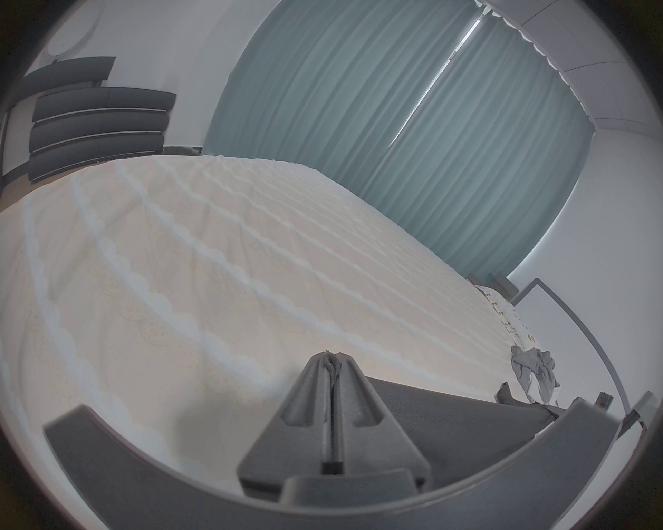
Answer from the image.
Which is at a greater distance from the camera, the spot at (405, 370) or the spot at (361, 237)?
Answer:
The spot at (361, 237).
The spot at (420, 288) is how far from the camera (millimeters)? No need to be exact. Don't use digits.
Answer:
Four hundred twenty-two millimetres.
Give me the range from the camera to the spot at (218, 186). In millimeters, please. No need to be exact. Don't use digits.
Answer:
Two hundred seventy-two millimetres.
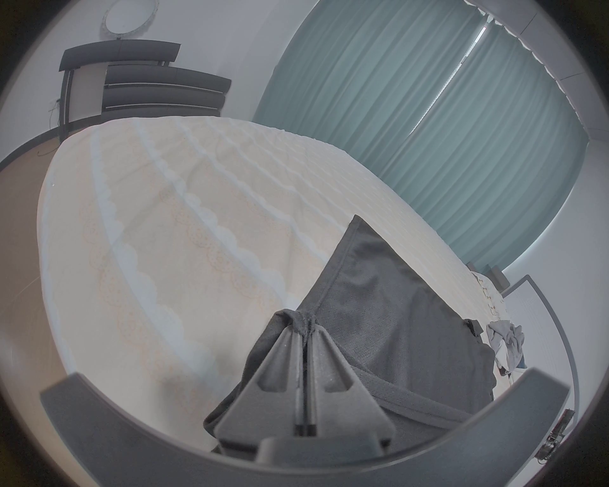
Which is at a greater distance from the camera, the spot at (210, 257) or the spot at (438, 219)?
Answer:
The spot at (438, 219).
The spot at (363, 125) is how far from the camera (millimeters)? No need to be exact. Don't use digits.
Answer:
One thousand two hundred seventy-eight millimetres.
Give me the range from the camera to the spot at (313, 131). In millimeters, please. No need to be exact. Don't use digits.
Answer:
One thousand five hundred eighteen millimetres.
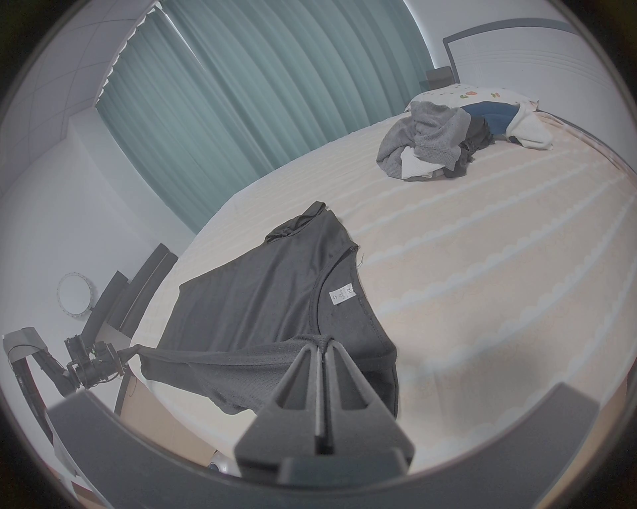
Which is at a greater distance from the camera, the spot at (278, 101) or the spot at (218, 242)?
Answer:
The spot at (278, 101).
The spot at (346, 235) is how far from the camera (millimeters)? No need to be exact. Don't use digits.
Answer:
Two hundred ninety-four millimetres.
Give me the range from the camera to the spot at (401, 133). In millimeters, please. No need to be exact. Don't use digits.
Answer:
Three hundred thirty-nine millimetres.
